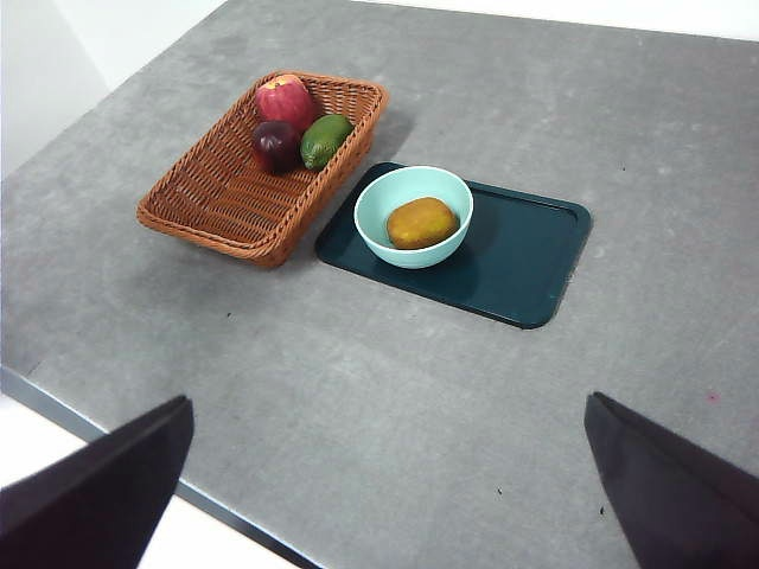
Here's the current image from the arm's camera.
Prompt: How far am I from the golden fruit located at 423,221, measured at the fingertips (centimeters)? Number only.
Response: 42.6

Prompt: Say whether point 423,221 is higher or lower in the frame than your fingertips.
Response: higher

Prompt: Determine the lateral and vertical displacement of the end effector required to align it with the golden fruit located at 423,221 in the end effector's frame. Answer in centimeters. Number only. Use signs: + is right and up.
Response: [3.5, -6.4]

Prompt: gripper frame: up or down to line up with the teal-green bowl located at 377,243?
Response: down

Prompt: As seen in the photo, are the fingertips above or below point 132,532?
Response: above

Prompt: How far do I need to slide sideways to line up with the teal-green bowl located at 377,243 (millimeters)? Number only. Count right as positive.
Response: -12

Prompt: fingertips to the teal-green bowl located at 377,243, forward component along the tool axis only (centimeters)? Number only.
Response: 42.5

